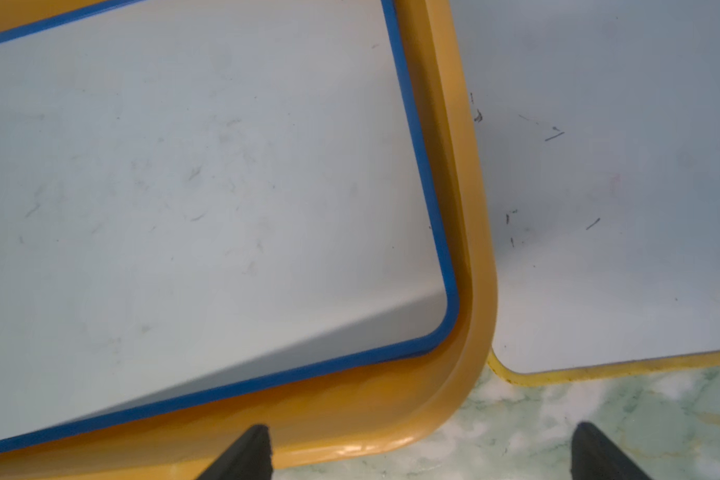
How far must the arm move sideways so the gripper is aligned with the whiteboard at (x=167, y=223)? 13.2 cm left
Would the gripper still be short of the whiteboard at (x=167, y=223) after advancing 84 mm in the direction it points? yes
